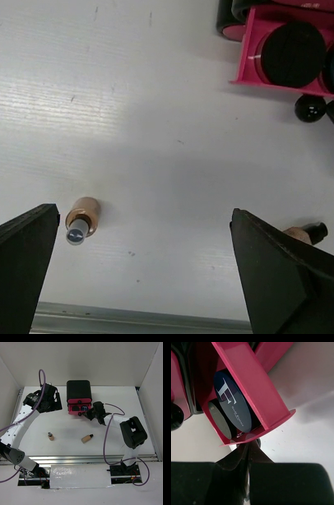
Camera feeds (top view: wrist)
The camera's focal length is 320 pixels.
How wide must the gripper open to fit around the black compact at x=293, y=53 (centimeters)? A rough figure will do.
about 6 centimeters

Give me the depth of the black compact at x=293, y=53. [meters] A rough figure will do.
about 0.31 meters

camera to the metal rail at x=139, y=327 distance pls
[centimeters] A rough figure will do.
about 45 centimeters

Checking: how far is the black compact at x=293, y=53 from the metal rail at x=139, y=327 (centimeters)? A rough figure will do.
about 39 centimeters

